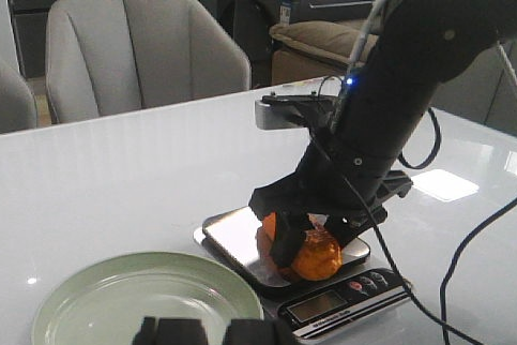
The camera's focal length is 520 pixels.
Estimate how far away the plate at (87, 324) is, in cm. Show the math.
Real size: about 19.5 cm
Opposite edges: (33, 340), (260, 305)
Apparent size = sqrt((260 - 33)^2 + (340 - 305)^2) = 230 px
Distance = focal length * real size / apparent size = 520 * 19.5 / 230 = 44.1 cm
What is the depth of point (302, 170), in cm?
43.2
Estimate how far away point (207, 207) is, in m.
0.683
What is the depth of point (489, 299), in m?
0.531
